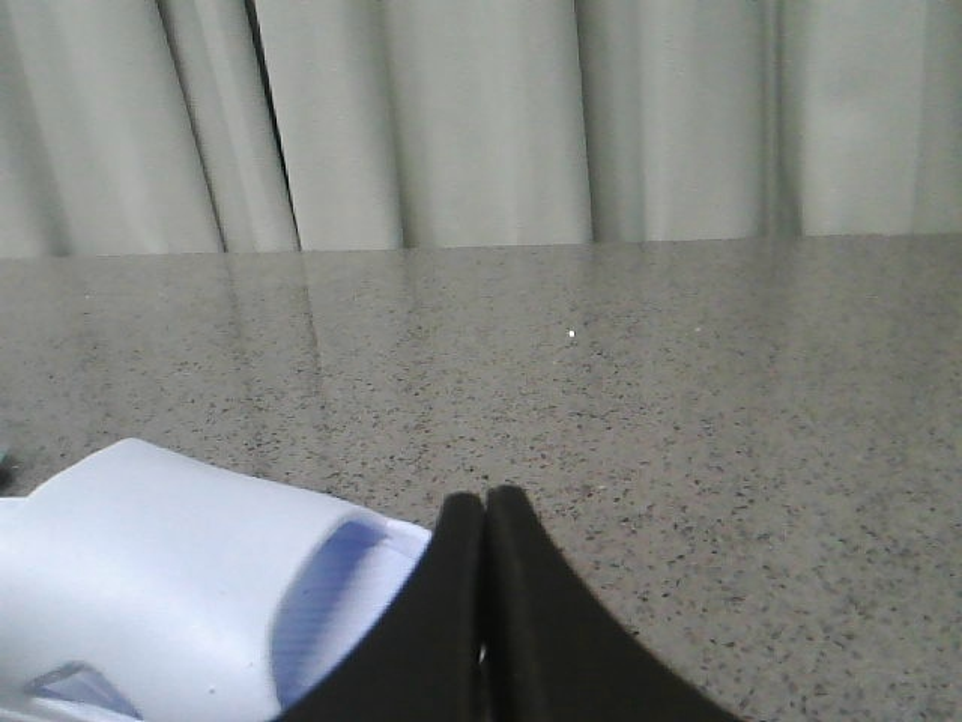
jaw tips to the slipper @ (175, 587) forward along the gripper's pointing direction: 2 inches
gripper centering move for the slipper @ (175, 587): 3 inches left and 2 inches down
